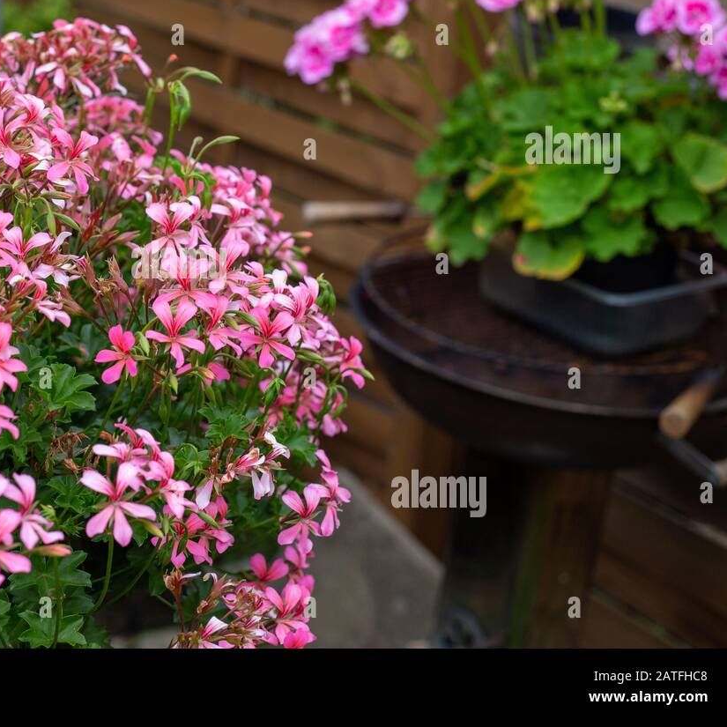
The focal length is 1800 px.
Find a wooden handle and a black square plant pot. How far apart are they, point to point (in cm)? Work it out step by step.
Wooden handle: pixel (353, 211), depth: about 198.0 cm
Black square plant pot: pixel (606, 307), depth: about 167.6 cm
Offset in the image plane: about 23.1 cm
Depth offset = 198.0 - 167.6 = 30.4 cm
Total distance = sqrt(offset in the image plane^2 + depth offset^2) = sqrt(23.1^2 + 30.4^2) = 38.2 cm
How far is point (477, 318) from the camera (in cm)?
183.3
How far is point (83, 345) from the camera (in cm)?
102.5
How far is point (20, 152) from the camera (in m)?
0.955
